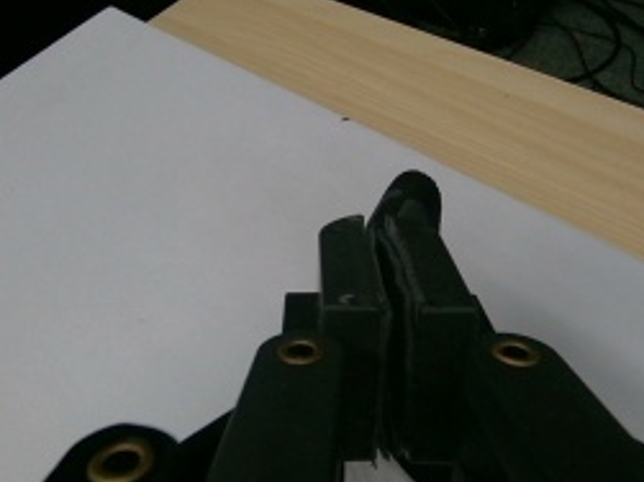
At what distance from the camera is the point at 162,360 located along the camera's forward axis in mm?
204

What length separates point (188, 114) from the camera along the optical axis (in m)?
0.283

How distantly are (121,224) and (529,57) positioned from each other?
1.213m

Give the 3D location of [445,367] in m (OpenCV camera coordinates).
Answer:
(0.017, 0.018, 0.078)

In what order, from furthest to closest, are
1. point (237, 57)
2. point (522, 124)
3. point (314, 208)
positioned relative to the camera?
point (237, 57) → point (522, 124) → point (314, 208)

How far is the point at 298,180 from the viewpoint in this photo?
0.803 feet

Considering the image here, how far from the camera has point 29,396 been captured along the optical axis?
0.204 m

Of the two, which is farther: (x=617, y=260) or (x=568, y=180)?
(x=568, y=180)

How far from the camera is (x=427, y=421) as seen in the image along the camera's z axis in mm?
80

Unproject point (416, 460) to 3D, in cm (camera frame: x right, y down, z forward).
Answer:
(1.4, 3.2, 8.1)

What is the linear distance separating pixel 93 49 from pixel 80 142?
3.17 inches

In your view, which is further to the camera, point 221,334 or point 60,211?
point 60,211

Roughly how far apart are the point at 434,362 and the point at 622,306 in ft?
0.462

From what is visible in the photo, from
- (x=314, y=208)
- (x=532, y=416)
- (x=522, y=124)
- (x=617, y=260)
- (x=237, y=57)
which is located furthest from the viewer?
(x=237, y=57)

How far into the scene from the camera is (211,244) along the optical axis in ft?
0.760

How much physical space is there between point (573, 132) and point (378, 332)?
228 mm

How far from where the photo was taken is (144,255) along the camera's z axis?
23.4cm

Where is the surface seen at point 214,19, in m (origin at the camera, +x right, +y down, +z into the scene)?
(-0.073, -0.150, 0.370)

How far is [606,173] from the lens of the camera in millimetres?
249

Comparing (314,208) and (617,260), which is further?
(314,208)

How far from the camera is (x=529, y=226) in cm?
21.3

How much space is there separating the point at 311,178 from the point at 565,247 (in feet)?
0.349

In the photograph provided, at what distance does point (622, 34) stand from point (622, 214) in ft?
4.006
